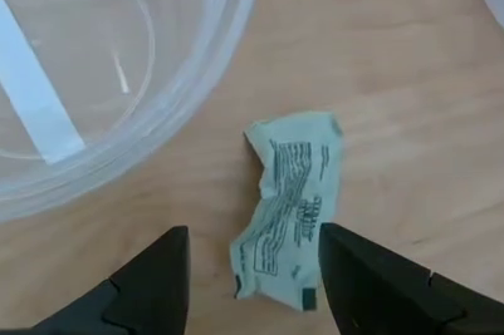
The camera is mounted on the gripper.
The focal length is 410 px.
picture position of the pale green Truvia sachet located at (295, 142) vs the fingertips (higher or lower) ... higher
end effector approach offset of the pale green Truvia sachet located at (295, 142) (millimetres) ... 18
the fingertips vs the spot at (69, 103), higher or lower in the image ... lower
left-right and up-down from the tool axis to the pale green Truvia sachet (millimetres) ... right 14, then up 21
